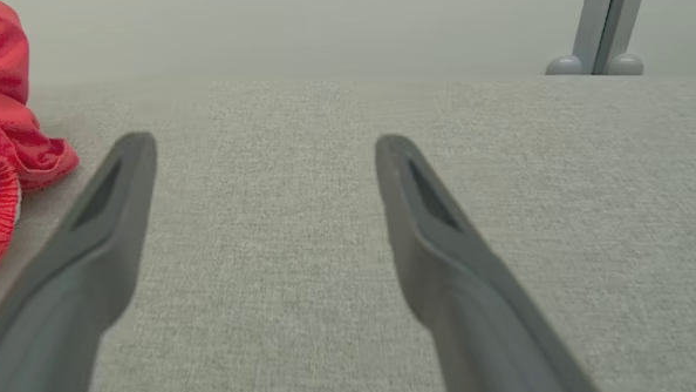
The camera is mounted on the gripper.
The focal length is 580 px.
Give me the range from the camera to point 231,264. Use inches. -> 10.3in.
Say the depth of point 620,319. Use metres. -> 0.240m.
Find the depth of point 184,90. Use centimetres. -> 40.5cm.
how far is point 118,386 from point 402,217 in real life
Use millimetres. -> 170mm.
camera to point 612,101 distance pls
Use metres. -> 0.382m.
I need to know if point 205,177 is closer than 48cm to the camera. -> Yes.
